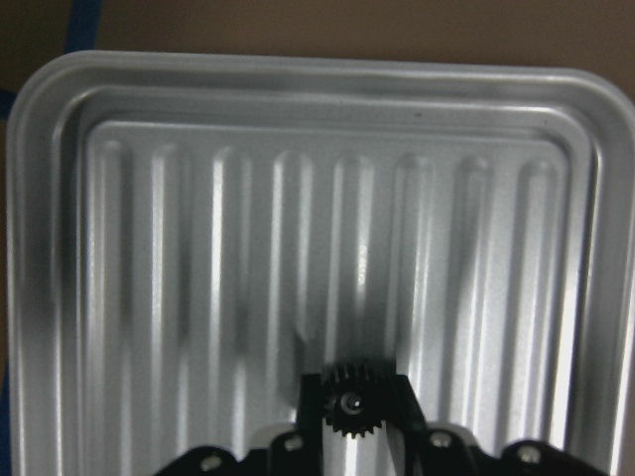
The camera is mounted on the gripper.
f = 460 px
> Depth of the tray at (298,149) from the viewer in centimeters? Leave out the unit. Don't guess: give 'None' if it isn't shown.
14.8
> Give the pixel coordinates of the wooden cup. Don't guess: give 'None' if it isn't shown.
None
